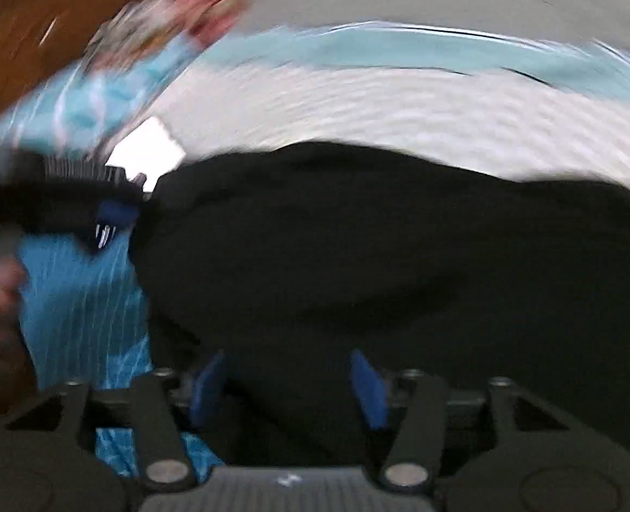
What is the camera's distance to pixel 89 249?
232 millimetres

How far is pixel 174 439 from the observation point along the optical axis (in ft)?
0.21

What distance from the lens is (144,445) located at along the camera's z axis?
0.06 metres

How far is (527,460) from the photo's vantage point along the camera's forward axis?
55mm

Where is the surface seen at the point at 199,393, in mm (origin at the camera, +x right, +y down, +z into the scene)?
(-27, 33, 89)

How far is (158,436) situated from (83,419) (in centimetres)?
1.9

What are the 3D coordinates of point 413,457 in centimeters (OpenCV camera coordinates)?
(1.7, 3.4, 6.1)

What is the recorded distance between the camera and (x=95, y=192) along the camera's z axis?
21.3 cm

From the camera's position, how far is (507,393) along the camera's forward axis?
8.2 centimetres

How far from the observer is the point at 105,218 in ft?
0.74

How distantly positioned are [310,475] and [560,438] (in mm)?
46

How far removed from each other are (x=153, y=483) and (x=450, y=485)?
4.6 centimetres

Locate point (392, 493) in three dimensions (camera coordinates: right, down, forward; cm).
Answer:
(1.2, 3.6, 5.3)

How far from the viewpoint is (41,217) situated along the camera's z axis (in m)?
0.20

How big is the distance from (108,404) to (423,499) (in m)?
0.07

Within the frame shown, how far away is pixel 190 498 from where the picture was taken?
4.9cm
